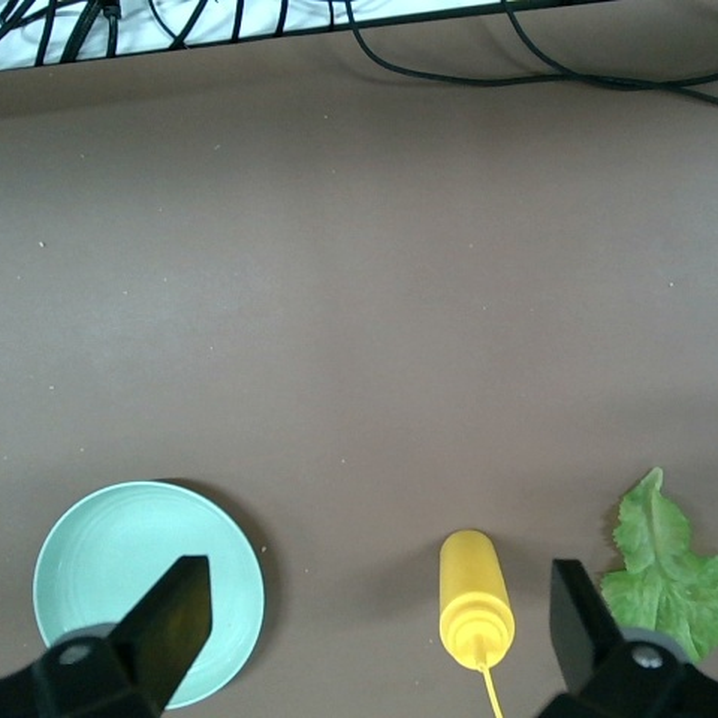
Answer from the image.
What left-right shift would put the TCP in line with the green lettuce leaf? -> It's 23.9 cm to the right.
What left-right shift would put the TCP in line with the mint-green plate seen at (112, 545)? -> It's 26.0 cm to the left.
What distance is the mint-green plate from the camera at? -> Its depth is about 50.6 cm.
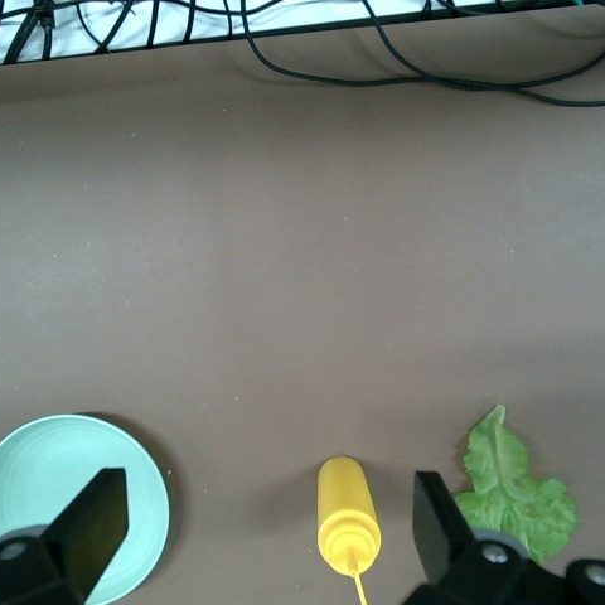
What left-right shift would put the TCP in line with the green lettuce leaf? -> It's 22.0 cm to the right.
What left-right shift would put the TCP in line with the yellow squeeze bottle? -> It's 4.4 cm to the right.
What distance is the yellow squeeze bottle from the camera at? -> Its depth is about 35.2 cm.
